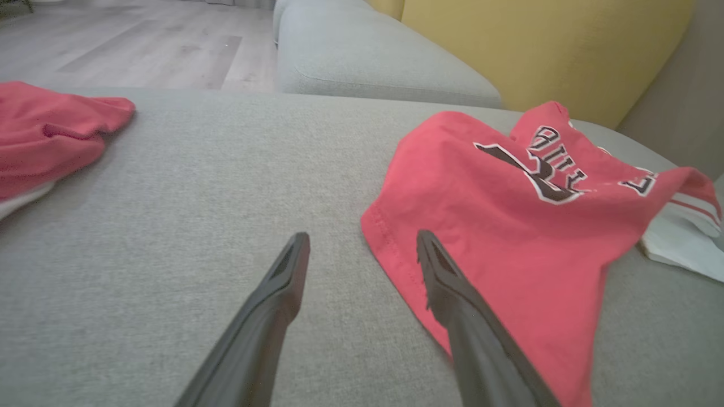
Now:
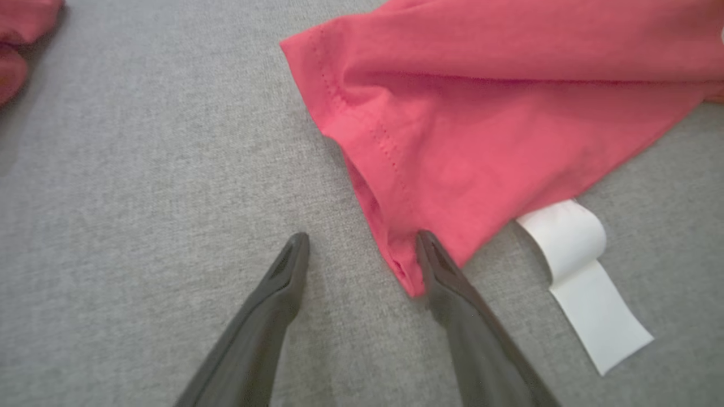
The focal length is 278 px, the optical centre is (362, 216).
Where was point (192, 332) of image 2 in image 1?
[181, 316]
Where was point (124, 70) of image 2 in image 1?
[171, 160]
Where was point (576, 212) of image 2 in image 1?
hidden
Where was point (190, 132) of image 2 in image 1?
[207, 202]
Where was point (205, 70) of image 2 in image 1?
[224, 168]
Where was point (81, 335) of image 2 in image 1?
[107, 311]
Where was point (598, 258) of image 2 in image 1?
hidden
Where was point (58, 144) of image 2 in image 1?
[117, 197]
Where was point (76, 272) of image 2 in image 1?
[113, 273]
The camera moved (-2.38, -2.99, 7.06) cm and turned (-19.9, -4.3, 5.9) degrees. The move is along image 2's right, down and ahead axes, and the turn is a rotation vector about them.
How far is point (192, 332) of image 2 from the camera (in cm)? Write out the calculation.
Match in image 1: (181, 316)
Lens distortion: small
Without the rotation = (181, 316) rotated by (19.9, 4.3, -5.9) degrees = (225, 228)
Disparity in y = 228 - 332 = -104 px
Pixels from centre = 228 - 216 = 12 px
Depth = (focal length · move down - pixels from centre · move ahead) / disparity = (278 · (-2.99) - 12 · 7.06) / (-104) = (-831.22 - 84.72) / (-104) = -915.94 / (-104) = 8.8 cm
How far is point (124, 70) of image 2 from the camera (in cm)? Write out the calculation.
Match in image 1: (171, 160)
Lens distortion: too large to triangulate
Depth ≈ 14.0 cm
